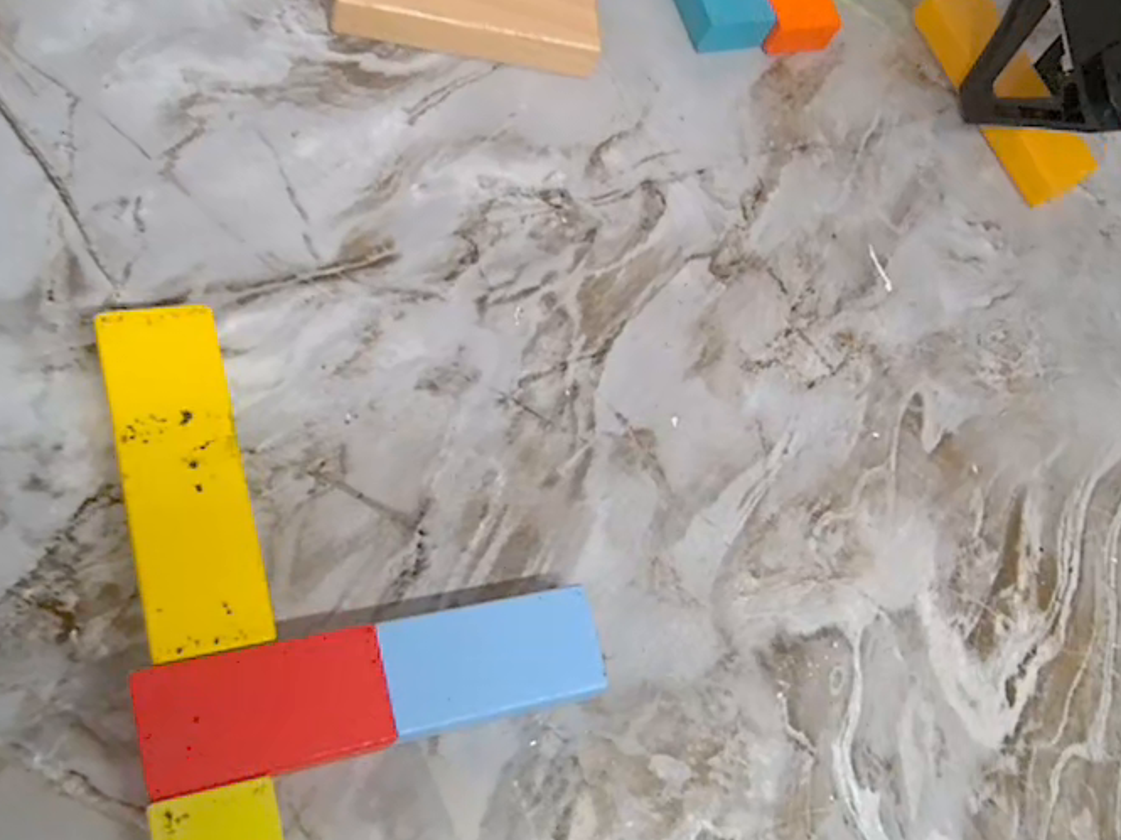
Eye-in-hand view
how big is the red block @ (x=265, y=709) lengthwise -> 5.9 cm
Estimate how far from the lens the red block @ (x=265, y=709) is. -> 27.7 cm
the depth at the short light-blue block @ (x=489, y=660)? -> 30.1 cm
